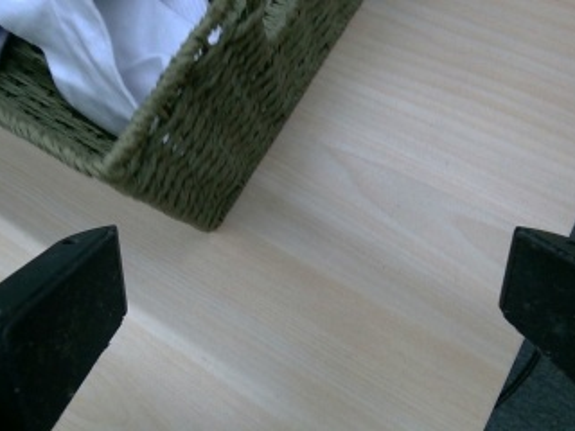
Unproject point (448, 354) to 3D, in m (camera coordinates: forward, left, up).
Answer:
(0.210, -0.086, -0.074)

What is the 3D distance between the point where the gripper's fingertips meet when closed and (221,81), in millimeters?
83

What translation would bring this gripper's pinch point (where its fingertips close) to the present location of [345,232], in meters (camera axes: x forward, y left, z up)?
(0.117, -0.028, -0.004)

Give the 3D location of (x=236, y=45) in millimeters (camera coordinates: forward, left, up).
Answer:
(154, 20, 67)

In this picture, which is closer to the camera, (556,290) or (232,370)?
(556,290)

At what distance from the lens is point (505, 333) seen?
210 mm

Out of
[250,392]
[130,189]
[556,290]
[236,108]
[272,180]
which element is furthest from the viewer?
[272,180]

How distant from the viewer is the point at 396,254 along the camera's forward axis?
224 millimetres

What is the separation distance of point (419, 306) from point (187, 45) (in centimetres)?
17.4

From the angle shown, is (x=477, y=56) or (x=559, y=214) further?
(x=477, y=56)

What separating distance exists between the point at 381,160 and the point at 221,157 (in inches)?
3.92

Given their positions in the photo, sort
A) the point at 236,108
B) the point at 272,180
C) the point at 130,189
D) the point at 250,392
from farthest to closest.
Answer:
the point at 272,180
the point at 250,392
the point at 236,108
the point at 130,189

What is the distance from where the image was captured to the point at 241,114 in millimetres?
189

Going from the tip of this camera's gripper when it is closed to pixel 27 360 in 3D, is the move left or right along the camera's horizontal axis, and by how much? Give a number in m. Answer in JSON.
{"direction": "left", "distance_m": 0.045}

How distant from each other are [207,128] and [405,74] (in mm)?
147

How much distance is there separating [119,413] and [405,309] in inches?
6.75

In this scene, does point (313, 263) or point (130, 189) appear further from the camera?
point (313, 263)

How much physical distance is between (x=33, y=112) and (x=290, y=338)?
231 mm

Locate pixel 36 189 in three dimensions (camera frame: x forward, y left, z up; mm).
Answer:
(256, 168, 17)

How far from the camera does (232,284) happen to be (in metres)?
0.229

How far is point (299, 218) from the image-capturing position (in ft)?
0.768

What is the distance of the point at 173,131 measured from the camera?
14.5 centimetres

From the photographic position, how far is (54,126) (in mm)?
260

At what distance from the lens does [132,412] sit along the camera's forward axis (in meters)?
0.218

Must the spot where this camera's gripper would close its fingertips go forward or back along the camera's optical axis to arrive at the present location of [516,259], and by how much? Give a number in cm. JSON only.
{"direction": "back", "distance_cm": 2.5}

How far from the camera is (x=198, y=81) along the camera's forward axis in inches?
5.63

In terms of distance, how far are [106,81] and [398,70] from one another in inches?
6.95
